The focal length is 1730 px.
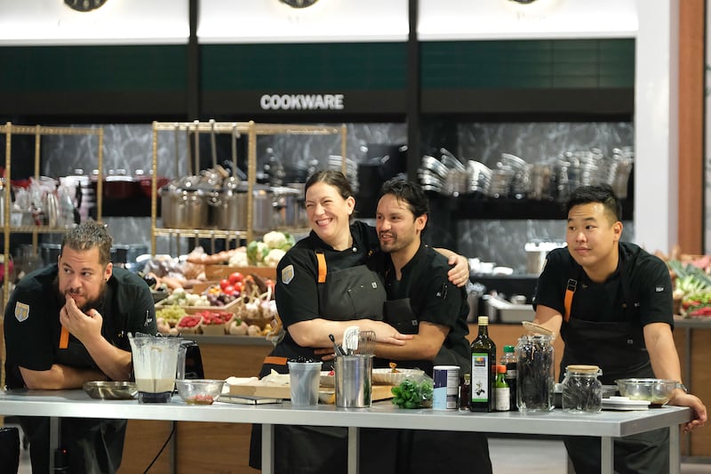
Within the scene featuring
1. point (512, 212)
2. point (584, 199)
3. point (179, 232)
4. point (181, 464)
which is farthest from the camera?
point (512, 212)

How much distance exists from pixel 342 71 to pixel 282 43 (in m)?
0.57

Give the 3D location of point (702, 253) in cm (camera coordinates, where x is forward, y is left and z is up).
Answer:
(1387, -278, -13)

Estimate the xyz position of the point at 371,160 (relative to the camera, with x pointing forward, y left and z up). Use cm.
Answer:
(1423, -14, 63)

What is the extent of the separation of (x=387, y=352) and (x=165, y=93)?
8475 mm

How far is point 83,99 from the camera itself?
14784mm

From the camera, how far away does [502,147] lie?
14.8 metres

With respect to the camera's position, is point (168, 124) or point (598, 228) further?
point (168, 124)

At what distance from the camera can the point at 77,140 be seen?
15700mm

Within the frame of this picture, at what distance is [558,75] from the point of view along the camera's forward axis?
13.9 metres

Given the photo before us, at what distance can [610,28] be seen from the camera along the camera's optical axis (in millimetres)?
13856

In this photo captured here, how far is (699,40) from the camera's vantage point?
1374cm

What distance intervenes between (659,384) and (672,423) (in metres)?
0.17

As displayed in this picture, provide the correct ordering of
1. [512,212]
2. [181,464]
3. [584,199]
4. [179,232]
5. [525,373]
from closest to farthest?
[525,373]
[584,199]
[181,464]
[179,232]
[512,212]

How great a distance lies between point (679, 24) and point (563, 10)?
931mm

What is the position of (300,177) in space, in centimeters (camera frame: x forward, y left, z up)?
(1408, 44, 48)

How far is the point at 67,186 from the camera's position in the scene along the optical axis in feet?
41.1

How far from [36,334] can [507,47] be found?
823cm

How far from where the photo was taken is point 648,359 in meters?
6.86

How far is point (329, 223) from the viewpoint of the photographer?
6629 millimetres

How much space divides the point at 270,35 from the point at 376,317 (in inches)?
319

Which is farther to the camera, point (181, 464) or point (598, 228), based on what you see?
point (181, 464)

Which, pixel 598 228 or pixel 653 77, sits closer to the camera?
pixel 598 228
